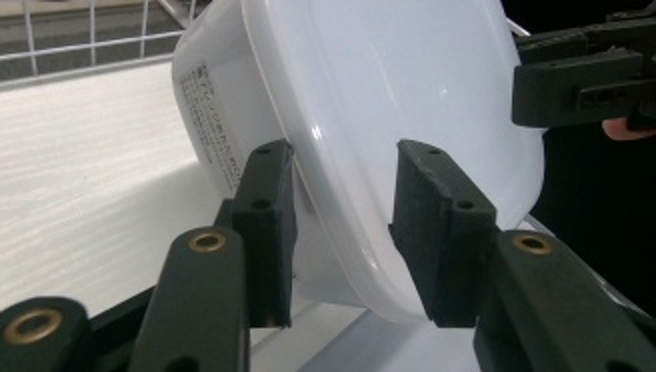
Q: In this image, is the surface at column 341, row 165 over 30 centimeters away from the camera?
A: no
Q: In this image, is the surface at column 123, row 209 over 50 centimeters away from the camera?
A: no
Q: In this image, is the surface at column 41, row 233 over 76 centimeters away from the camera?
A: no
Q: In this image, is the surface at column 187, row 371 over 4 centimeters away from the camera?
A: yes
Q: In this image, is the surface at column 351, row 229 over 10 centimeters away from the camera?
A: yes
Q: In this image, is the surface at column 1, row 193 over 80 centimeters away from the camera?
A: no
